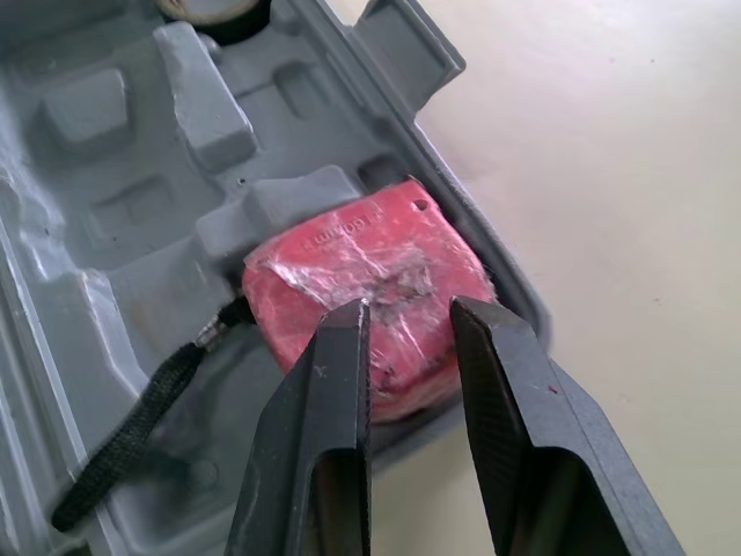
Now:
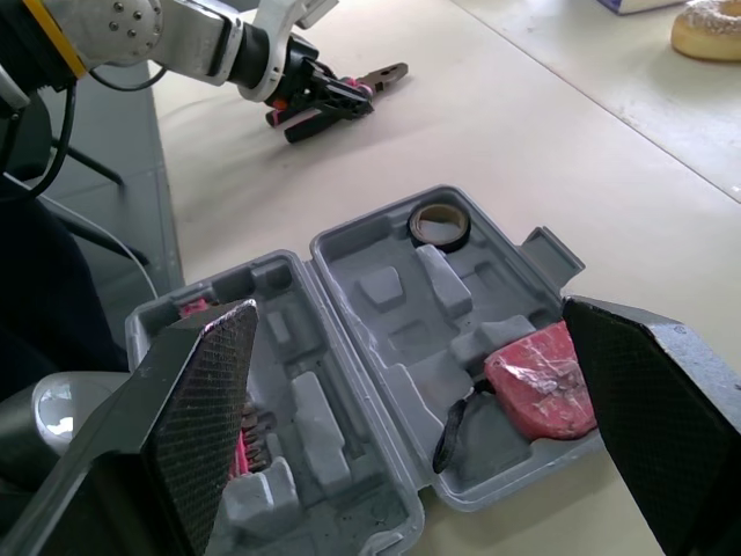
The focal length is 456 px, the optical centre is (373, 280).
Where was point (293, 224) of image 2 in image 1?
out of view
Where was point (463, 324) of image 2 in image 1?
[233, 184]
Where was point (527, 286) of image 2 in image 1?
[361, 109]
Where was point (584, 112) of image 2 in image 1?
out of view
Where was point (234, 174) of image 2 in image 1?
out of view
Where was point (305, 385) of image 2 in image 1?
out of view
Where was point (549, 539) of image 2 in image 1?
out of view
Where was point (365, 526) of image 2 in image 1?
out of view
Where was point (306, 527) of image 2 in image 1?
out of view
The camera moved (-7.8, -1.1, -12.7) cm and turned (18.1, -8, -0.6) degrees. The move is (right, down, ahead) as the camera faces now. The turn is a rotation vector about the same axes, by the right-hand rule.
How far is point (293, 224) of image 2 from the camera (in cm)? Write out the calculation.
Same point in image 1: out of view, so can't triangulate
Depth by eye: about 35.4 cm
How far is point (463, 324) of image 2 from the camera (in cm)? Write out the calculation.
Same point in image 1: (233, 184)
Lens distortion: small
Without the rotation = (233, 184) rotated by (-18.1, 8, 0.6) degrees = (303, 329)
Parallax in x = 303 - 463 = -160 px
Pixels from centre = 303 - 373 = -70 px
Depth = (focal length * move right - pixels from centre * move ahead) / parallax = (456 * (-7.8) - (-70) * (-12.7)) / (-160) = (-3556.8 - 889) / (-160) = -4445.8 / (-160) = 27.8 cm
